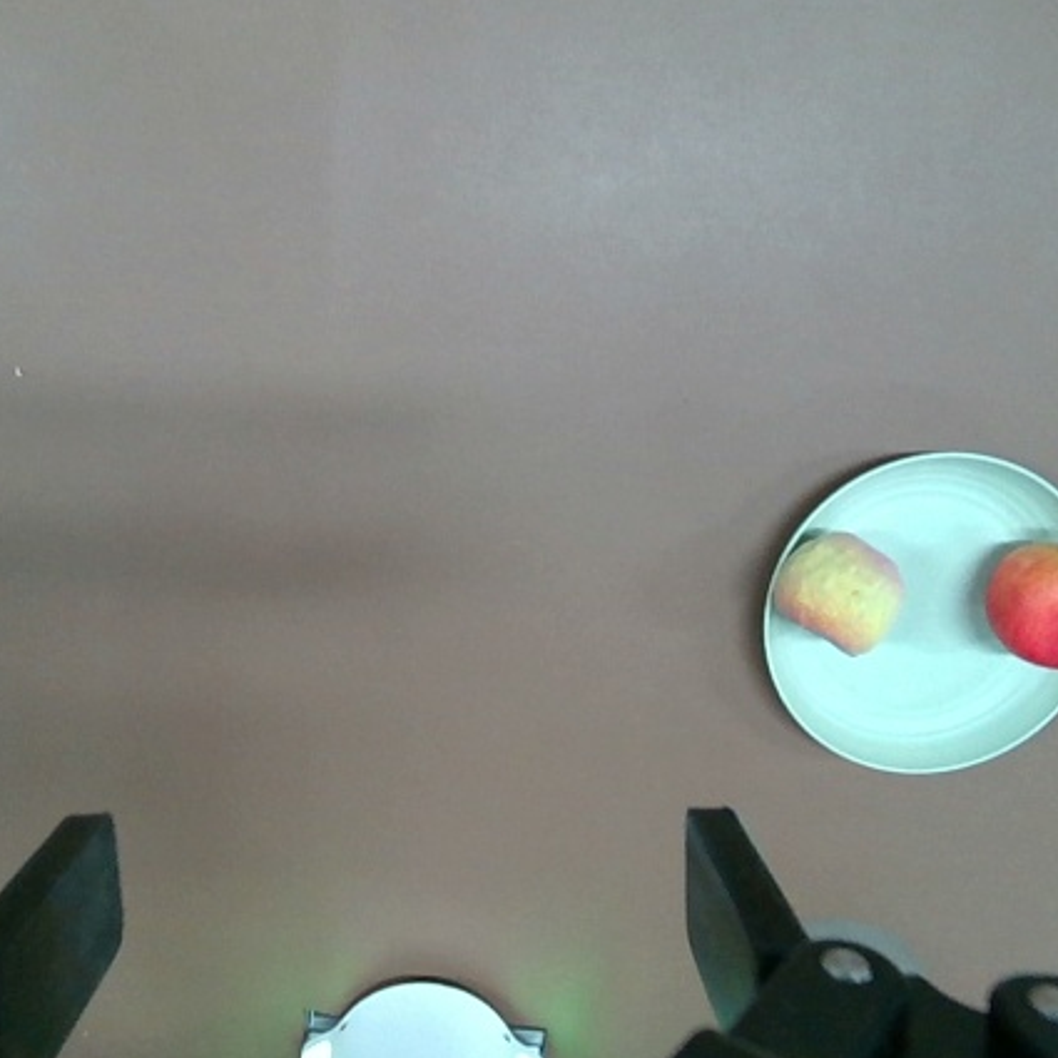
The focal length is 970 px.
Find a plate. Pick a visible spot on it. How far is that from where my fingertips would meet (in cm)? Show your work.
Where the fingertips would meet: pixel (403, 827), depth ≈ 16.4 cm
Plate: pixel (939, 698), depth ≈ 65.8 cm
Ahead = object depth - fingertip depth = 65.8 - 16.4 = 49.4 cm
Right of the fingertips ≈ 33.6 cm
Down from the fingertips ≈ 9.2 cm
Straight-line distance = sqrt(ahead^2 + right^2 + down^2) = sqrt(49.4^2 + 33.6^2 + 9.2^2) = 60.4 cm
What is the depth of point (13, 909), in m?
0.119
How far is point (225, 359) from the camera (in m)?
0.626
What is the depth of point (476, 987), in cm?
72.4
